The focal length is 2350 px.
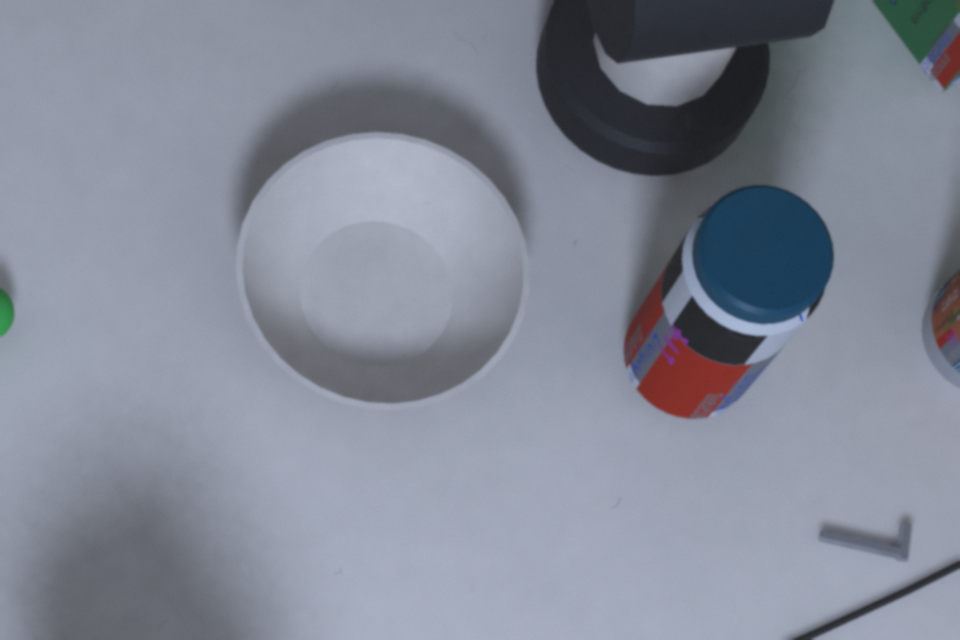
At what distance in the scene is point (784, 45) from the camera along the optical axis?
3.801 feet

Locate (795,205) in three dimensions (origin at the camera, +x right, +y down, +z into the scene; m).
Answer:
(0.130, -0.047, 0.967)

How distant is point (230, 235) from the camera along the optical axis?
3.560 feet

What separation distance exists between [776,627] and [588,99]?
0.847 feet

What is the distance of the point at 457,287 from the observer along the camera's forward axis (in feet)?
3.56

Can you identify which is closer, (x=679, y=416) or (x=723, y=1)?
(x=723, y=1)

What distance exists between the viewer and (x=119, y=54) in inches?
43.55

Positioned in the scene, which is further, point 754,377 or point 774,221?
point 754,377

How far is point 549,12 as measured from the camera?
111.1cm

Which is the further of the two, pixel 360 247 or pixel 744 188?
pixel 360 247

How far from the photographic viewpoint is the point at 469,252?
1086 mm

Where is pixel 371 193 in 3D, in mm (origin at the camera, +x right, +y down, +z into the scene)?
(-50, -59, 1089)

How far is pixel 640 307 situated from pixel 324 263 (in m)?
0.15

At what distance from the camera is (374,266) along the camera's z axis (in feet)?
3.56

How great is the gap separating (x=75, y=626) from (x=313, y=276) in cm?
19.3

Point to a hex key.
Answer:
[872,545]

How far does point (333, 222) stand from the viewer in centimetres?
108.7

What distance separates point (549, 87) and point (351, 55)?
0.318 feet
